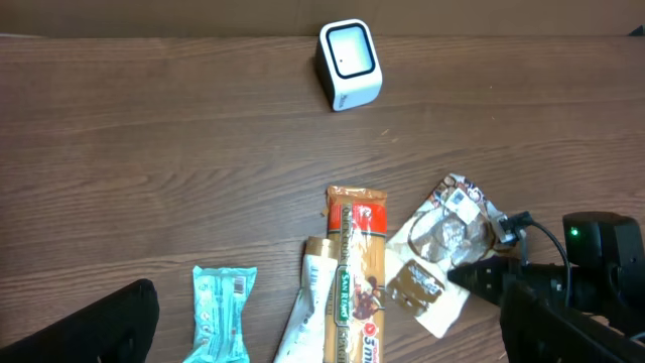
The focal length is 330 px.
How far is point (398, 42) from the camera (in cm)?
65.7
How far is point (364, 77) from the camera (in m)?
0.54
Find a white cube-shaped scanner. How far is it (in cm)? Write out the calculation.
Location: (348, 69)
Edges: (334, 22), (358, 105)
Size in pixels = sqrt((358 - 334)**2 + (105 - 22)**2) = 86 px
Physical size ~ 14.0 cm
Distance from the camera = focal length * physical size / size in pixels = 330 * 14.0 / 86 = 53.7 cm
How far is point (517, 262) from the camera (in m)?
0.44
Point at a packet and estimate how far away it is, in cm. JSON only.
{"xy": [446, 238], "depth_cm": 53.1}
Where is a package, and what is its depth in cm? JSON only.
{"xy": [355, 319], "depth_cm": 44.8}
